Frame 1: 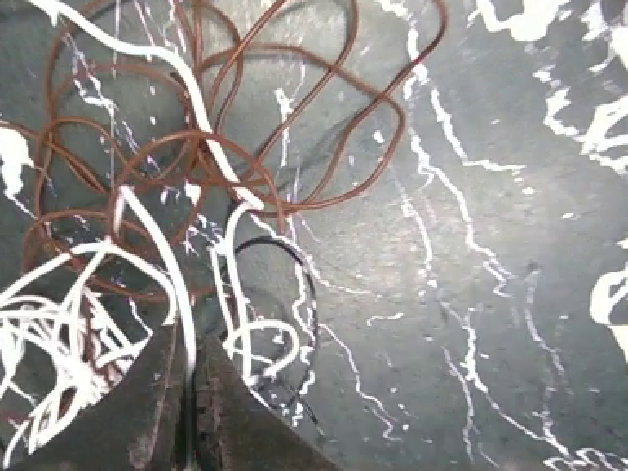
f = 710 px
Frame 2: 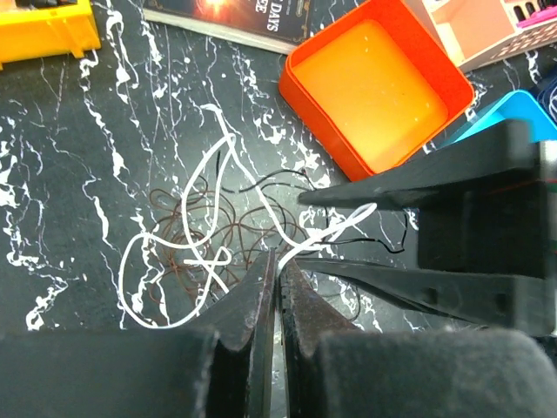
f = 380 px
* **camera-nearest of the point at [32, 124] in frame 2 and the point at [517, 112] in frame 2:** point at [32, 124] in frame 2
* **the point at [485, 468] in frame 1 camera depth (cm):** 29.2
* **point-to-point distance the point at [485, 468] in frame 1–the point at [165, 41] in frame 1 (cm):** 20.6
